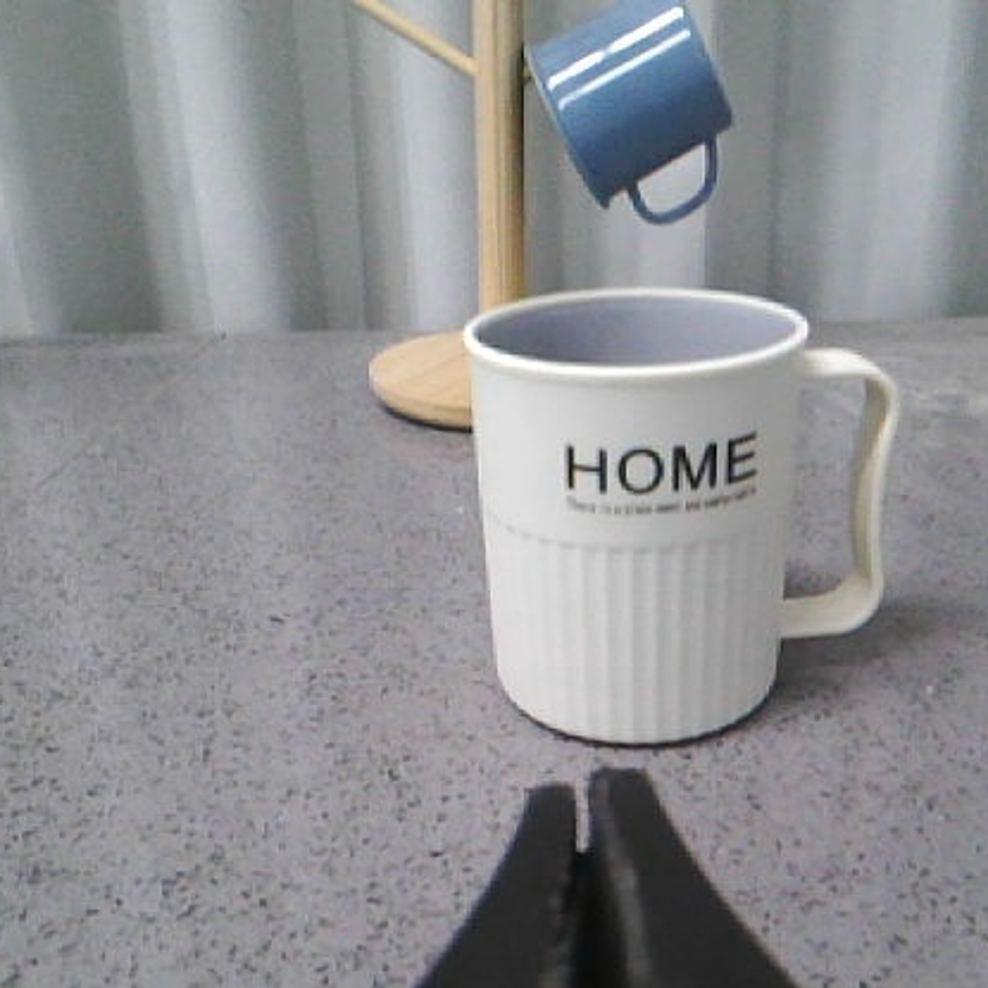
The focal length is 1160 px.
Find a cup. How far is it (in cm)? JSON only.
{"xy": [636, 410], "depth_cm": 23.7}
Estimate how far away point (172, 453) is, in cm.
48.1
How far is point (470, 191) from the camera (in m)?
0.64
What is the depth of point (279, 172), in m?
0.65
